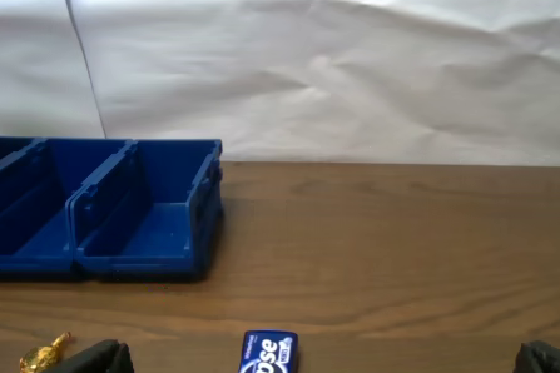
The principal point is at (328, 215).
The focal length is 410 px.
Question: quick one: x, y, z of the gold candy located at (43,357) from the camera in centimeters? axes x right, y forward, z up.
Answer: (-19.9, 28.5, -9.9)

